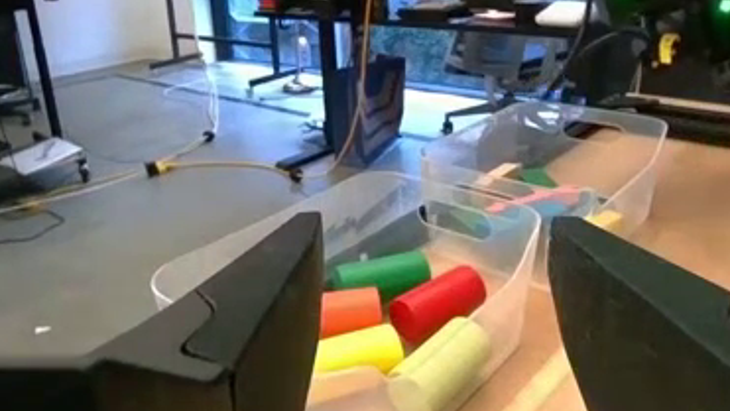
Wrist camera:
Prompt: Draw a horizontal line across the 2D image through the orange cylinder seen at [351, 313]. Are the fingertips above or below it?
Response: Above.

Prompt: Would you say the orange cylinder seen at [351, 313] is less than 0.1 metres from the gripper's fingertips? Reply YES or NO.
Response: NO.

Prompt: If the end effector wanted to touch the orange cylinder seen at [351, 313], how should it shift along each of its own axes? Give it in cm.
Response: Left by 1.8 centimetres; down by 17.0 centimetres; forward by 22.0 centimetres.

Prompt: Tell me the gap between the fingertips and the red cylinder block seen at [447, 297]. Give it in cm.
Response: 29.1 centimetres.

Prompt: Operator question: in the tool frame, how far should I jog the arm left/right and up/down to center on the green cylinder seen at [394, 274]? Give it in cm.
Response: Right by 0.9 centimetres; down by 16.8 centimetres.

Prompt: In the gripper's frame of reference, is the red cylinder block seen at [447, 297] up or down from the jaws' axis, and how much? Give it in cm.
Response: Down by 16.9 centimetres.

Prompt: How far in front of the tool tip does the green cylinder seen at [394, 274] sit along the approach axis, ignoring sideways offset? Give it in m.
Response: 0.259 metres.

